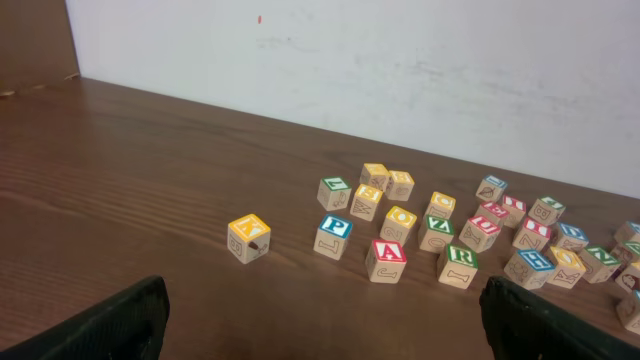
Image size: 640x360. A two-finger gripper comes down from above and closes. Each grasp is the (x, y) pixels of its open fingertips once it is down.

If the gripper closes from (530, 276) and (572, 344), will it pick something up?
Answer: No

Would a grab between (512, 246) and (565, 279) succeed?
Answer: No

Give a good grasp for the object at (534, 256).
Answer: [[503, 253], [547, 300]]

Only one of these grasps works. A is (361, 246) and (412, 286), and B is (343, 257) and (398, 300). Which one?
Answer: A

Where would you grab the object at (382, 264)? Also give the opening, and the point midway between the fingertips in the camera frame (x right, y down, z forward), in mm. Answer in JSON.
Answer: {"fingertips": [[357, 265], [407, 269]], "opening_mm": 52, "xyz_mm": [61, 88, 327]}

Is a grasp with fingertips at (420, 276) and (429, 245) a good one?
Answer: No

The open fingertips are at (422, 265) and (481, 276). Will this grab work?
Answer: Yes

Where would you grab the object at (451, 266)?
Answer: [[428, 264], [478, 279]]

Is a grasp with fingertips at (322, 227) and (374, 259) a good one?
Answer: No

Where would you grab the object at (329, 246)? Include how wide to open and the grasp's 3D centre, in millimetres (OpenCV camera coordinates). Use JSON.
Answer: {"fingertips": [[308, 234], [355, 251]], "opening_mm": 53, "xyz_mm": [10, 66, 345]}

